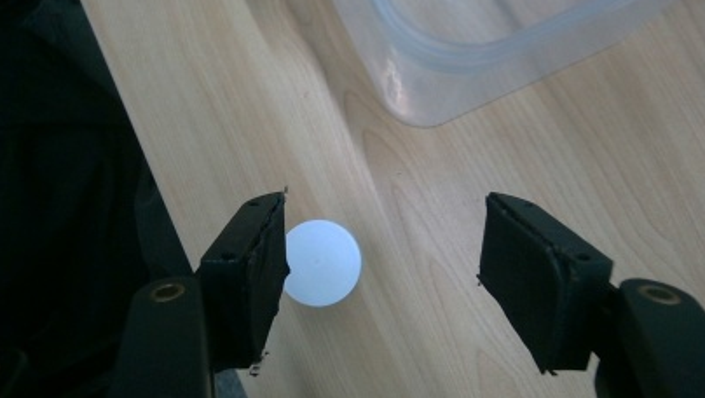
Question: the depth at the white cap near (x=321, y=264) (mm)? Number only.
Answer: 177

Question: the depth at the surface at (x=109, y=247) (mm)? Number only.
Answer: 300

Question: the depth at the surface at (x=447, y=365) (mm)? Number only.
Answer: 219

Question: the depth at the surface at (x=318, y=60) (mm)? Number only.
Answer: 244

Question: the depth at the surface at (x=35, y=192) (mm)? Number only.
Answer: 267

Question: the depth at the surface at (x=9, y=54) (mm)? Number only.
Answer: 294

